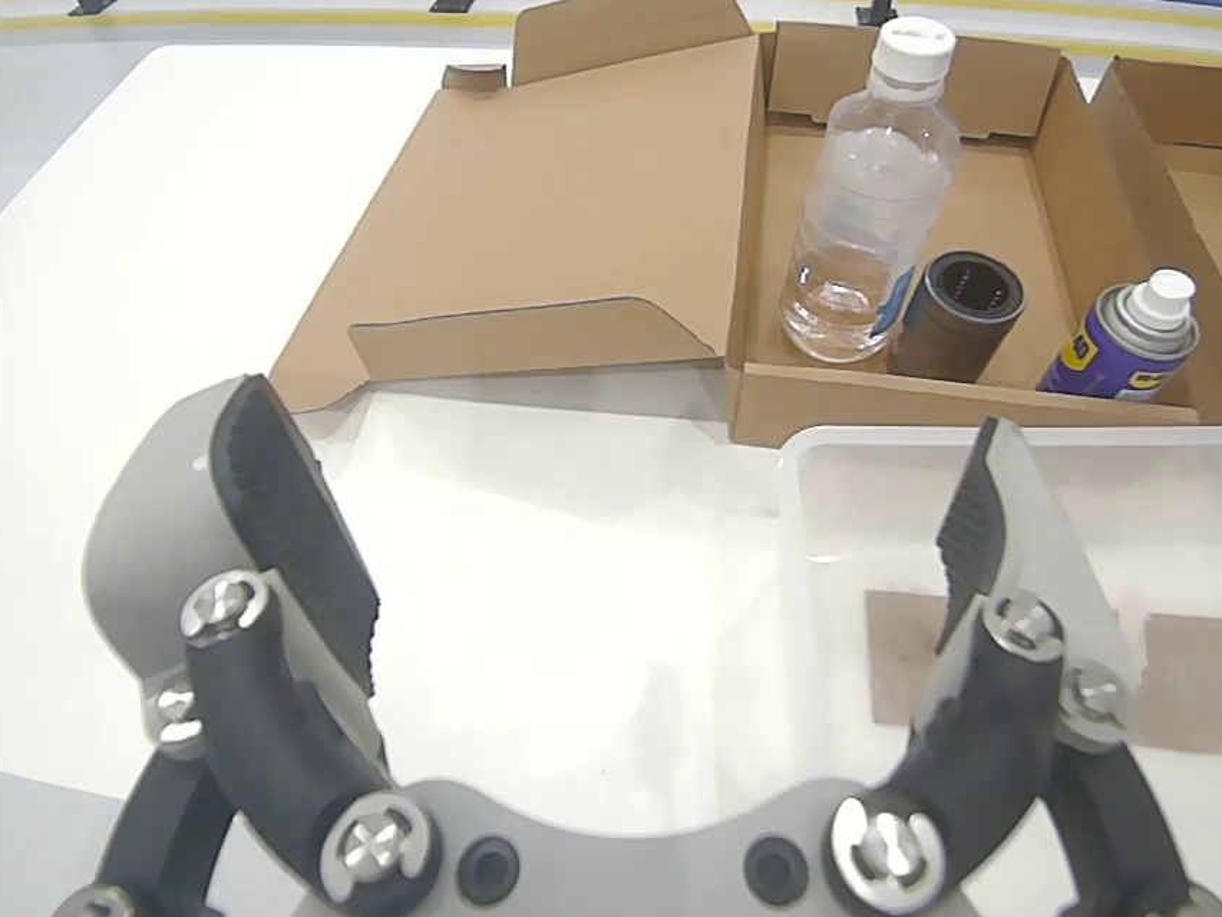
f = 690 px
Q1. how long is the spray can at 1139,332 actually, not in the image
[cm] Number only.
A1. 6.5

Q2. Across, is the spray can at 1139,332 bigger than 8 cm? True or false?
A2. false

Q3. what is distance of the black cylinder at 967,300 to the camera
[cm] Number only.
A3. 35.8

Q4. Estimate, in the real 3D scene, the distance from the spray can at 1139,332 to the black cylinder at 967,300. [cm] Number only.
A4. 8.5

